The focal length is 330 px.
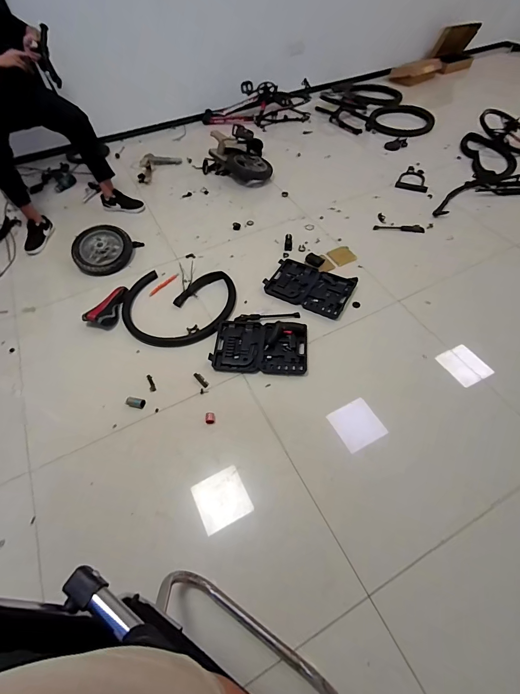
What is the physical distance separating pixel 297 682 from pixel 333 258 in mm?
1554

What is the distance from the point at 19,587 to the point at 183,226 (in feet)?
5.570

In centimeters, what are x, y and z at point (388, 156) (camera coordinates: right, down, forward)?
(88.7, -131.6, 225.3)

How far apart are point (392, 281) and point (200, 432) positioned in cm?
113.4

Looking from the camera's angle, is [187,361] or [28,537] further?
[187,361]

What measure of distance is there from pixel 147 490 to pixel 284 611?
1.725ft

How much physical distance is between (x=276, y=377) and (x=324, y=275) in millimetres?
612

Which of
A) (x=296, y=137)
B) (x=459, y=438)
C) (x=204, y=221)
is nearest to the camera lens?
(x=459, y=438)

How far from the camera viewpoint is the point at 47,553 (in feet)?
3.162

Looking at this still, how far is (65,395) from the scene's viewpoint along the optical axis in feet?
4.185

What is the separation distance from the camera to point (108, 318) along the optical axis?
4.742 ft

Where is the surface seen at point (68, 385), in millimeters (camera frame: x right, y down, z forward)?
(-765, 154, 1302)

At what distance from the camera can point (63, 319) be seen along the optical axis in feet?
4.872

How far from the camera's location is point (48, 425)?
47.51 inches

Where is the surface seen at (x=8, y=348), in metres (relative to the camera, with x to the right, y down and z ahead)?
(-1.103, 0.007, 1.432)

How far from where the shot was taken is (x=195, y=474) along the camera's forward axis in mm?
1089

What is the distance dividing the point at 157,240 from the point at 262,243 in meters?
0.590

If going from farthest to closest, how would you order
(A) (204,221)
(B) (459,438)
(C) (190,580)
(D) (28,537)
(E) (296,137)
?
(E) (296,137) → (A) (204,221) → (B) (459,438) → (D) (28,537) → (C) (190,580)

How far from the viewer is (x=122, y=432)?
3.891 ft

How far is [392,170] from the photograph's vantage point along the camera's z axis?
2149mm

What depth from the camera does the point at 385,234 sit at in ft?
5.851

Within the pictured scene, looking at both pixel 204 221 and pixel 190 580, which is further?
pixel 204 221

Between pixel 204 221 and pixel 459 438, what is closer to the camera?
pixel 459 438
